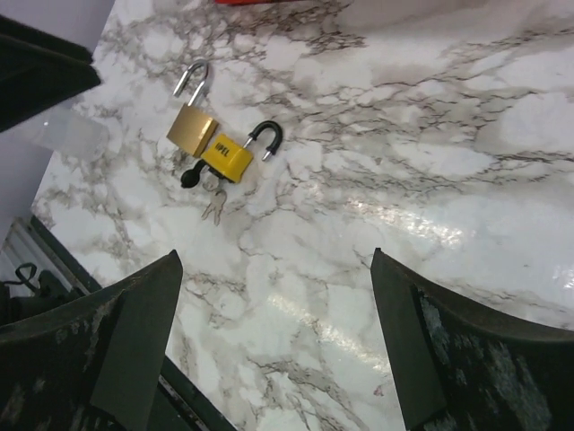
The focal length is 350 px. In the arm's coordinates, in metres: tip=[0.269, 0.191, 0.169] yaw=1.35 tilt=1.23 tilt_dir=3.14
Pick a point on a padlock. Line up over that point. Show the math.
Padlock: at (228, 159)
Going straight down, the gripper lands at: (387, 291)
Gap right in the picture ≈ -0.141 m
Gap up in the picture ≈ 0.138 m
Picture right, in the arm's axes = (cos(yaw), sin(yaw)) = (cos(1.35), sin(1.35)) = (0.219, 0.976)
Picture up, in the arm's axes = (-sin(yaw), cos(yaw)) = (-0.976, 0.219)
Move = gap right · picture right + gap up · picture up = -0.141 · (0.219, 0.976) + 0.138 · (-0.976, 0.219) = (-0.166, -0.107) m
Target = tip + move = (0.269, 0.191) + (-0.166, -0.107) = (0.103, 0.084) m
Length of the move = √((-0.166)² + (-0.107)²) = 0.197 m
Lined up before moving (within 0.02 m)? 0.197 ≥ 0.02, so no
